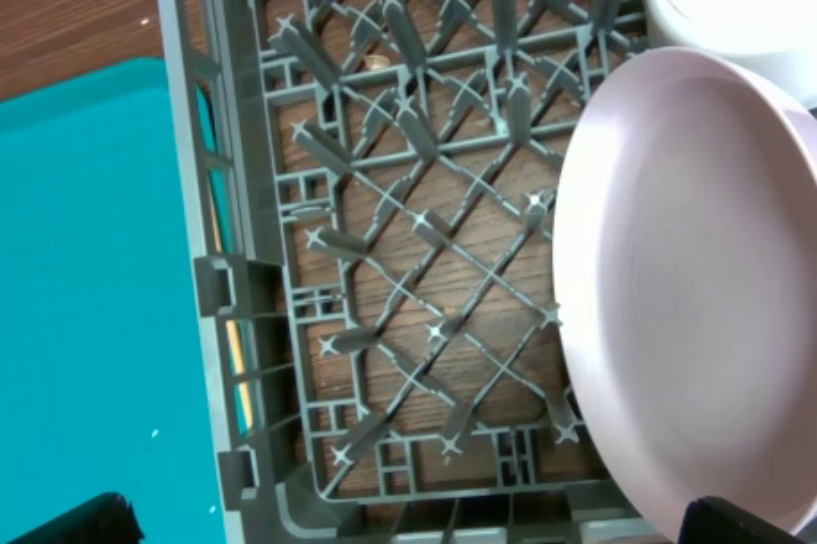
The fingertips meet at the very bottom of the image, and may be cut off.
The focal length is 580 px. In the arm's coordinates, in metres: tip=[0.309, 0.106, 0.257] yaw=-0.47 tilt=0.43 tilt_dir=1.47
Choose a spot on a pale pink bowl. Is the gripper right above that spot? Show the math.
Pale pink bowl: at (724, 301)
Where the gripper would land: (481, 361)
Offset right in the picture ~ 0.095 m
Offset up in the picture ~ 0.037 m
Picture right, in the arm's axes = (cos(yaw), sin(yaw)) = (cos(-0.47), sin(-0.47)) = (0.892, -0.453)
Picture up, in the arm's axes = (-sin(yaw), cos(yaw)) = (0.453, 0.892)
Move = offset right * picture right + offset up * picture up = 0.095 * (0.892, -0.453) + 0.037 * (0.453, 0.892) = (0.102, -0.010) m
Goal = tip + move = (0.309, 0.106) + (0.102, -0.010) = (0.411, 0.096) m
Length of the move = sqrt(0.102**2 + (-0.010)**2) = 0.102 m
Lined up (within 0.02 m)? 0.102 >= 0.02, so no
